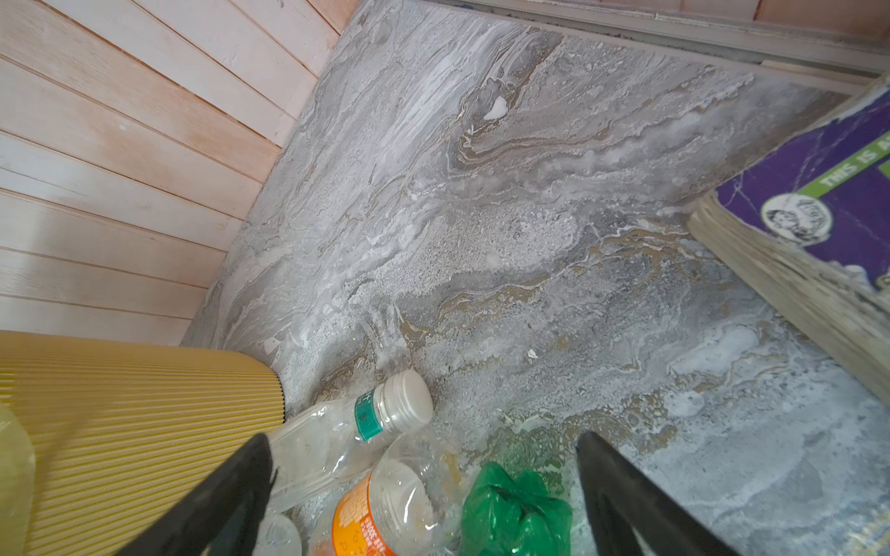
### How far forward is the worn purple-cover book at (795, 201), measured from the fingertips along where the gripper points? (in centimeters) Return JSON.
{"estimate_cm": 7.4}

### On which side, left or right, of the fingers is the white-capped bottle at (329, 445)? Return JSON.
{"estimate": "left"}

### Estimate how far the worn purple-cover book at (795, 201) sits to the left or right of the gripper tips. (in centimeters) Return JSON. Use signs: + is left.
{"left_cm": -16.0}

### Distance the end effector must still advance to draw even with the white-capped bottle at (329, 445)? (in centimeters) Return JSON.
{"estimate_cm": 9.6}

